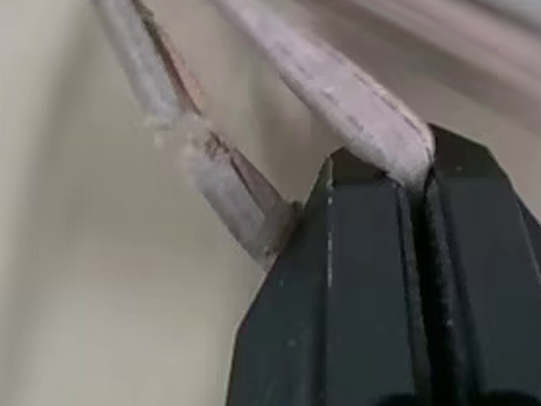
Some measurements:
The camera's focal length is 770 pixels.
The z-distance from the camera to the surface at (336,276) is 7 cm.
The z-distance from the camera to the surface at (452,307) is 6 cm.
The z-distance from the camera to the surface at (493,344) is 6 cm.
The z-distance from the camera to the surface at (258,6) is 9 cm.
